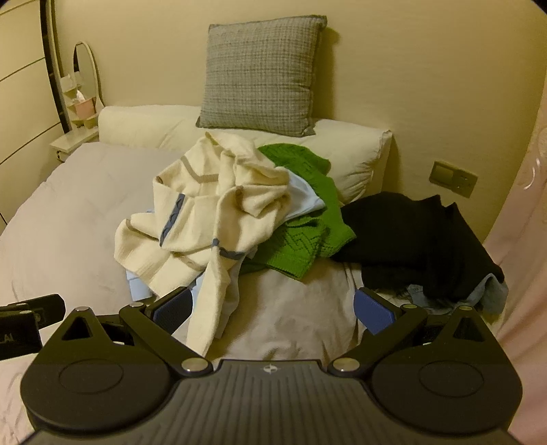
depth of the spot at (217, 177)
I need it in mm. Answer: It's about 625mm away.
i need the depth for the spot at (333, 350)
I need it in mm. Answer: Approximately 485mm.
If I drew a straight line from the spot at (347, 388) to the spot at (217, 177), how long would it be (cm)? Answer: Around 62.2cm, point to point.
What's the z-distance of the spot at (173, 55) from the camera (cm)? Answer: I'd estimate 83.4cm.
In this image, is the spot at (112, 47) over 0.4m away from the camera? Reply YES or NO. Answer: YES
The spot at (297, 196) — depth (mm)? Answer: 571mm, roughly.
